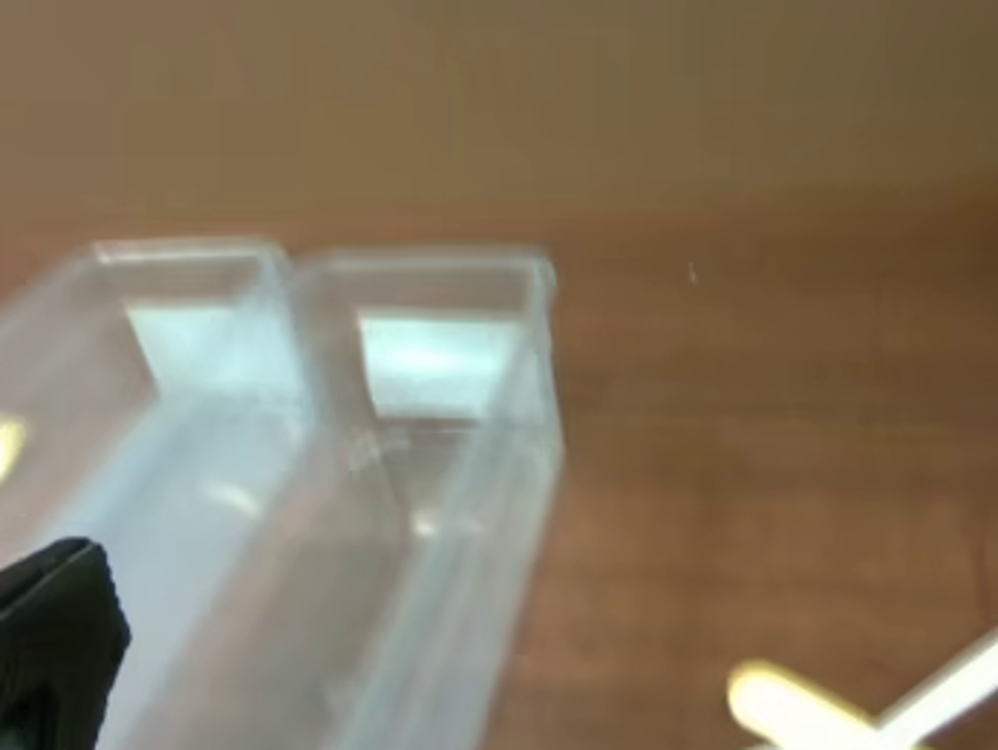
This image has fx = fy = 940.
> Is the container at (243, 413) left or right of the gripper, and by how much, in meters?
0.177 meters to the left.
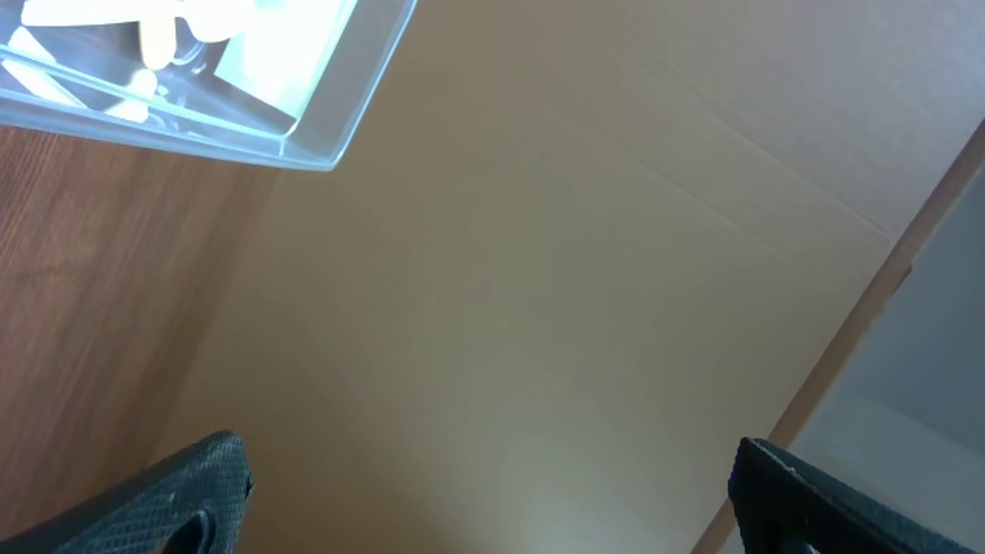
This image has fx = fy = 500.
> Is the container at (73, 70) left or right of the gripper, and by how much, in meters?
0.175 meters to the left.
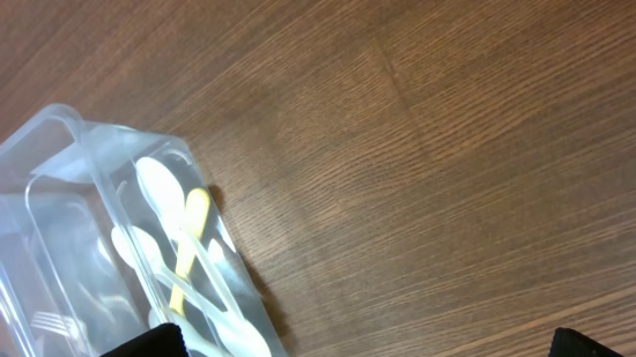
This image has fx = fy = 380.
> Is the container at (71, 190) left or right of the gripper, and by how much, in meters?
0.286 meters to the left.
